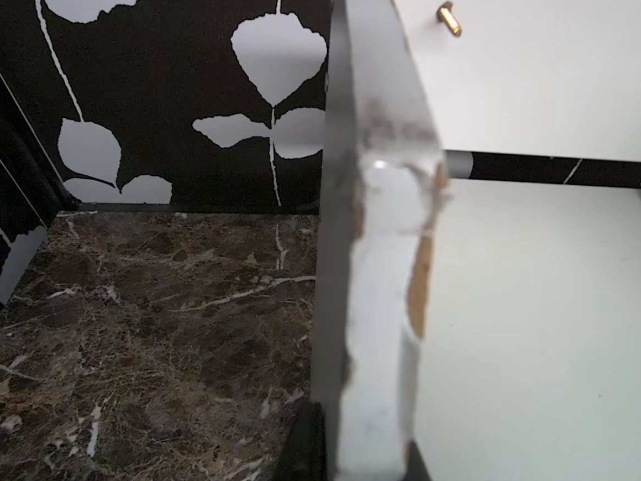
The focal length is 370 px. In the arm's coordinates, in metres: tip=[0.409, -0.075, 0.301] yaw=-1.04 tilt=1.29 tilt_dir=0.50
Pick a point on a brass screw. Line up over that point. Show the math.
Brass screw: at (444, 12)
Spot straight below the gripper: (352, 419)
Error right in the image ≈ 0.027 m
Error up in the image ≈ 0.112 m
Image right, in the arm's axes = (cos(yaw), sin(yaw)) = (cos(-1.04), sin(-1.04)) = (0.506, -0.862)
Image up, in the arm's axes = (-sin(yaw), cos(yaw)) = (0.862, 0.506)
Move = error right × image right + error up × image up = 0.027 × (0.506, -0.862) + 0.112 × (0.862, 0.506) = (0.110, 0.033) m
Goal = tip + move = (0.409, -0.075) + (0.110, 0.033) = (0.519, -0.042) m
Length of the move = √(0.110² + 0.033²) = 0.115 m
Lined up already (within 0.02 m)? 0.115 ≥ 0.02, so no
